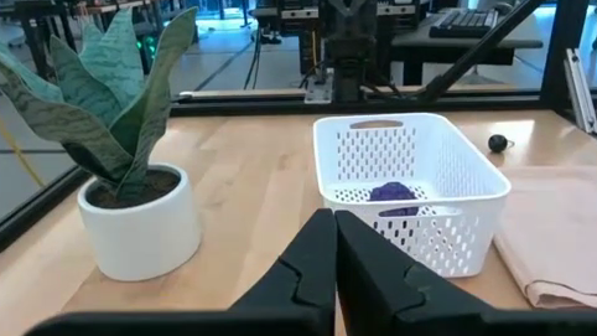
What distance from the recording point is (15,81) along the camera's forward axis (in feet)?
0.840

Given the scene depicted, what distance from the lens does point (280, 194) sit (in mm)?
486

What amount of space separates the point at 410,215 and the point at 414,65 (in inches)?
32.82

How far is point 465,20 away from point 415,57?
7.19 inches

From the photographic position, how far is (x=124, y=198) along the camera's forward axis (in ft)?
1.180

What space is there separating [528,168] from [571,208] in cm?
9.1

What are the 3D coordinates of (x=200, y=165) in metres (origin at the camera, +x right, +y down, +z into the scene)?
(-0.139, -0.004, 0.570)

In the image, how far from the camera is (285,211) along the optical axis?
17.75 inches

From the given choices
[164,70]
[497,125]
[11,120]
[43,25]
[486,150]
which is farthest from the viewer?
[43,25]

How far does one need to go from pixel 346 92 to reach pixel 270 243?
40.2 cm

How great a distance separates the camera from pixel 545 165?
51.3cm

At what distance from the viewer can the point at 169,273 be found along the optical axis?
14.54 inches

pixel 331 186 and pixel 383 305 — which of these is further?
pixel 331 186

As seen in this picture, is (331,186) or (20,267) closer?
(20,267)

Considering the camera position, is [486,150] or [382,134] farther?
[486,150]

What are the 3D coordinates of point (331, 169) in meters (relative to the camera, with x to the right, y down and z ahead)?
(0.040, 0.001, 0.489)

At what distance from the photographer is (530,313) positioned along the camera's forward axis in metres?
0.036

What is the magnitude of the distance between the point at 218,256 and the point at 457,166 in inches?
10.02

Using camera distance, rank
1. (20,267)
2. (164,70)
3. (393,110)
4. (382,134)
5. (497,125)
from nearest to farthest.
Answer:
1. (164,70)
2. (20,267)
3. (382,134)
4. (497,125)
5. (393,110)

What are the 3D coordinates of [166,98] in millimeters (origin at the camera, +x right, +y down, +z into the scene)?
(-112, -59, 338)

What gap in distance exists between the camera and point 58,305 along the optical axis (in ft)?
1.113

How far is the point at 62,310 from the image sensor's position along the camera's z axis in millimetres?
333

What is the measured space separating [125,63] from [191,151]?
25.4 cm
